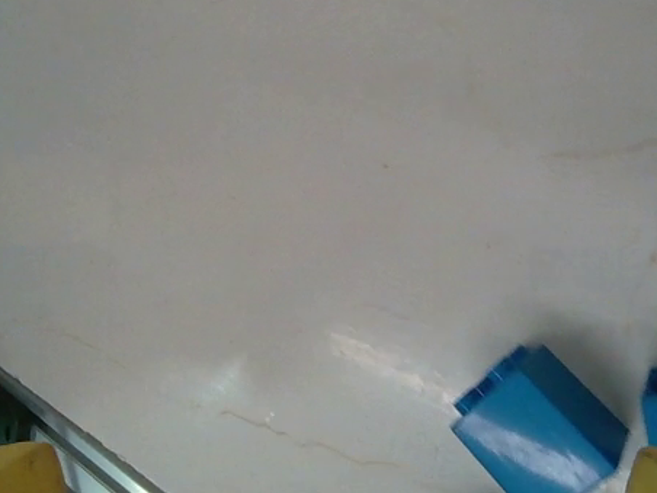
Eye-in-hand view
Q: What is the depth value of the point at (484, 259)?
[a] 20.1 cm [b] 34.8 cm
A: [a]
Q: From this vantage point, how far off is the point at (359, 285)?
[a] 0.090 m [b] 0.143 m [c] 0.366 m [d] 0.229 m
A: [d]
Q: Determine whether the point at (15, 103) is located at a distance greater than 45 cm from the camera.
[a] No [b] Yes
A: [a]
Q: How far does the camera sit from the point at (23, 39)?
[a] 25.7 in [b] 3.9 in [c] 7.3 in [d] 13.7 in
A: [d]
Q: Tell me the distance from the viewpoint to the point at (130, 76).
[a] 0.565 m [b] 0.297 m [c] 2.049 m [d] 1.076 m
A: [b]
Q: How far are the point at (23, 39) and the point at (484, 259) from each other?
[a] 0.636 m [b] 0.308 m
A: [b]
